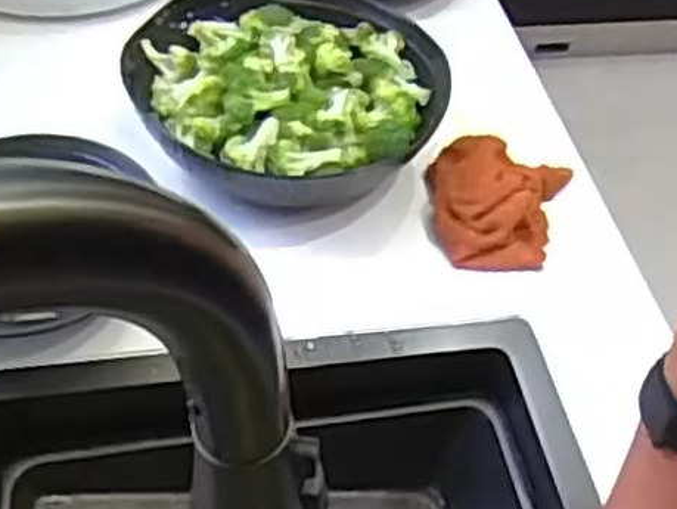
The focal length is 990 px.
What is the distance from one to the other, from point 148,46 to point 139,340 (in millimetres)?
264

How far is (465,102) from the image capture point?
1.039m

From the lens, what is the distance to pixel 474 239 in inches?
29.41

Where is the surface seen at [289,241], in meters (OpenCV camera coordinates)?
(-0.038, -0.011, 0.761)

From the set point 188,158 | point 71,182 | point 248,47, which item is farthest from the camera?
point 248,47

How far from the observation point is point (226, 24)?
841mm

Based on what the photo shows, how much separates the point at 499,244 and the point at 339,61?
8.22 inches

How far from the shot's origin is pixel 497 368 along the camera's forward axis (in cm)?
71.0

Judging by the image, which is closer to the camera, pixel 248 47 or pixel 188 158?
pixel 188 158

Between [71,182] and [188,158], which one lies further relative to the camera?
[188,158]

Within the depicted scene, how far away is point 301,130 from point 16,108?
0.427m

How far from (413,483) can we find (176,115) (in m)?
0.331

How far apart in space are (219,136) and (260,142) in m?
0.034

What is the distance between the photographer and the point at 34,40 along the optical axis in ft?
3.119

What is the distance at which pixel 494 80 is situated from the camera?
1.041 meters

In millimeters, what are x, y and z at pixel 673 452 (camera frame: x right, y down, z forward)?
(150, 88, 447)

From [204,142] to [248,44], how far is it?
0.124m

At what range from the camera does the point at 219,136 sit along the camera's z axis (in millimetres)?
743

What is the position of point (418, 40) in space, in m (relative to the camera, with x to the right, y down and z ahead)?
(0.068, -0.185, 0.837)

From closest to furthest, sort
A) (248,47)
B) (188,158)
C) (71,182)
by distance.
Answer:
(71,182)
(188,158)
(248,47)

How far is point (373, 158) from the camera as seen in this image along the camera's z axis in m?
0.740

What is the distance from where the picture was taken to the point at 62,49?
3.173ft
